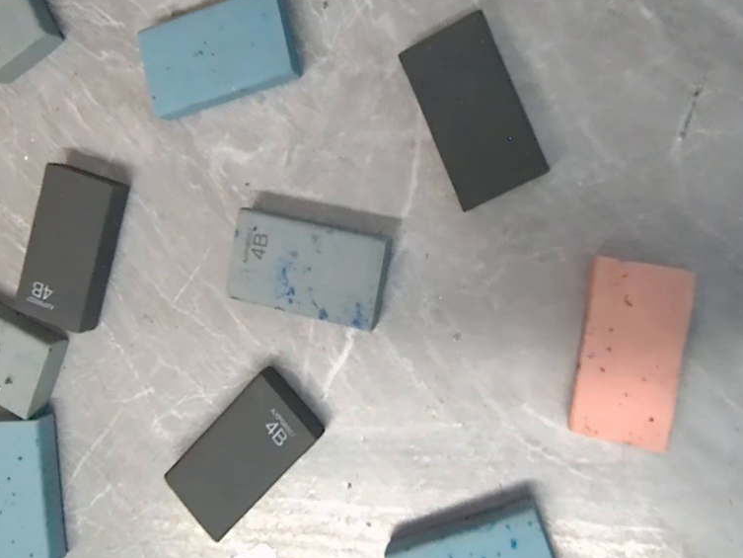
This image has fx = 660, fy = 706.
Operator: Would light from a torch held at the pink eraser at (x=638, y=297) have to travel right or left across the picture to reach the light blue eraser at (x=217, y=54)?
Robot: Left.
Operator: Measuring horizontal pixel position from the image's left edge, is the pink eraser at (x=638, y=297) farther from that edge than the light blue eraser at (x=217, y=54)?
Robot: Yes.
